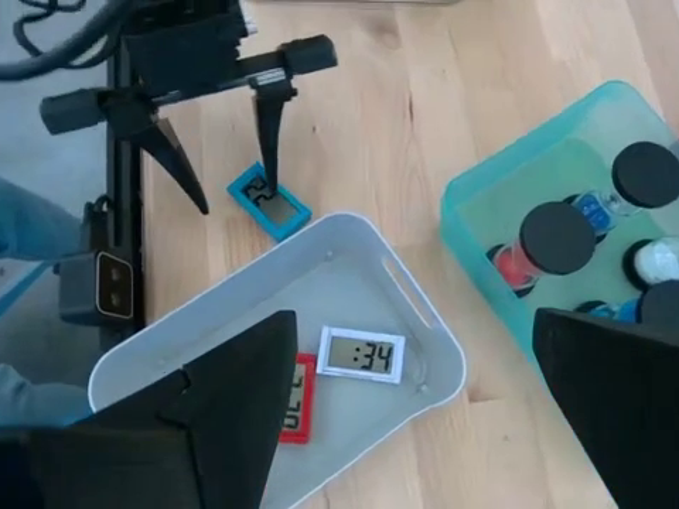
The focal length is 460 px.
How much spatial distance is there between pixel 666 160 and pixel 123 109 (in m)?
0.349

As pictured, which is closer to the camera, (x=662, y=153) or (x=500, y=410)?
(x=662, y=153)

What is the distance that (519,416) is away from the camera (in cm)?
34.1

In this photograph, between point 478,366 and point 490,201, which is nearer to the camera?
point 478,366

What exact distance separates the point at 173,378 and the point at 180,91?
0.871 feet

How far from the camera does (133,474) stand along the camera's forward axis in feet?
0.165

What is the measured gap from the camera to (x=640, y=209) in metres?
0.291

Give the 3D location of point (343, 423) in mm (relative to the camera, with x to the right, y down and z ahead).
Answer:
(3, 125, 341)

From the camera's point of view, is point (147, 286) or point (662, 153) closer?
point (662, 153)

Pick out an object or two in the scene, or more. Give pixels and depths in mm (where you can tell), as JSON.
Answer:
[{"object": "white digital display", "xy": [358, 352], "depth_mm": 342}, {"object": "mint-green tray", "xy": [495, 198], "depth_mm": 386}, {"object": "white tray", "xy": [395, 306]}]

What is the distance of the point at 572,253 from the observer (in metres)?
0.269

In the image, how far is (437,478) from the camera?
33.2 centimetres

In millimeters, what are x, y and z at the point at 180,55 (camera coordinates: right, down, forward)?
(-88, -110, 262)

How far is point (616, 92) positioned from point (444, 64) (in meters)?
0.151

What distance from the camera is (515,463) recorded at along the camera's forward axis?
13.09 inches

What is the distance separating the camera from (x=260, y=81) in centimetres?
30.8

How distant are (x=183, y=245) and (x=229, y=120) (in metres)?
0.116

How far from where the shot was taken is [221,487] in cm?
7.0
